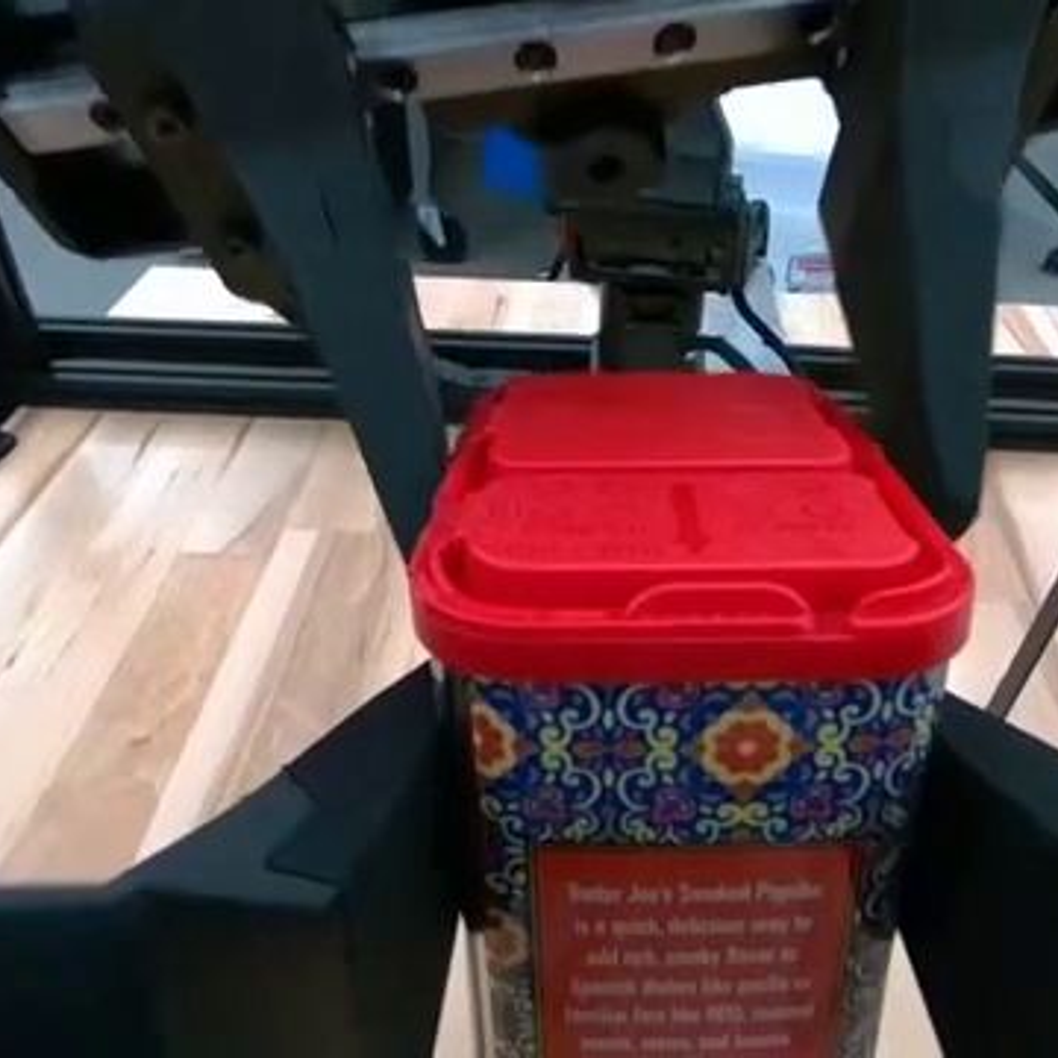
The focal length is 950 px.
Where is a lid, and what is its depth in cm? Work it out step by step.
Pixel: (680, 533)
Edge pixels: (430, 527), (936, 527)
Size in pixels = 936 - 430 = 506 px
True size: about 4.3 cm
Distance from the camera = focal length * true size / size in pixels = 950 * 4.3 / 506 = 8.1 cm
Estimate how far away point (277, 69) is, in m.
0.11
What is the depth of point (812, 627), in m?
0.07
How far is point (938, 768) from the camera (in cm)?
8.3
